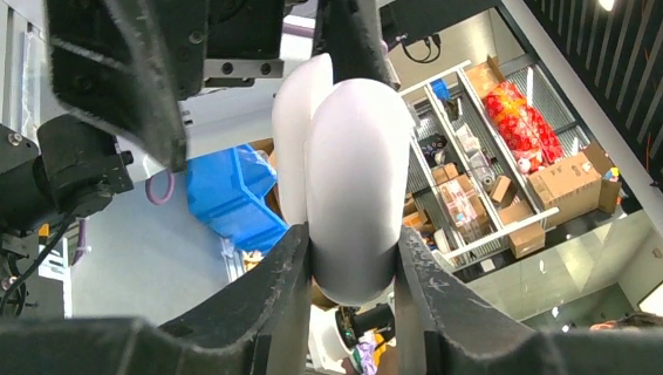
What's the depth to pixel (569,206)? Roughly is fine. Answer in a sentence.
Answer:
The camera is separated from pixel (569,206) by 3.8 meters.
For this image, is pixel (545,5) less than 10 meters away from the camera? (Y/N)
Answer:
Y.
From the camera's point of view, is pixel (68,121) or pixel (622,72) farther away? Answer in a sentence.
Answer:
Looking at pixel (622,72) and pixel (68,121), the one further back is pixel (622,72).
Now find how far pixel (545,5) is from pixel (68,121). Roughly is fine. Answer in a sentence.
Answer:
A string stretched from pixel (68,121) to pixel (545,5) would measure 4.6 meters.
